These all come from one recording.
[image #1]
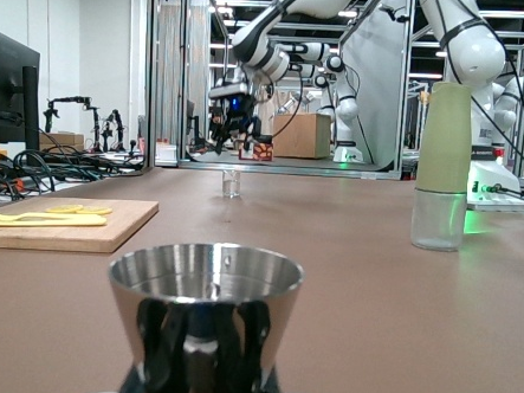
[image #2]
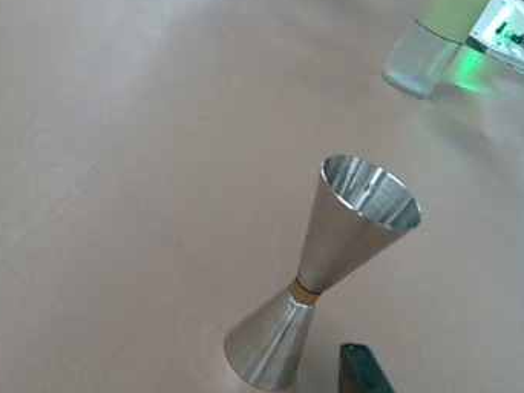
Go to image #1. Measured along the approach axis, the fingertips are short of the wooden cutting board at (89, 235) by 0.408 m.
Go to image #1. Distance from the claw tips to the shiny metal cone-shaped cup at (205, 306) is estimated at 0.080 m.
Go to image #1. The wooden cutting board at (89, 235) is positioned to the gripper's left.
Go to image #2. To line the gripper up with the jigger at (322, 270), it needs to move 0.063 m right.
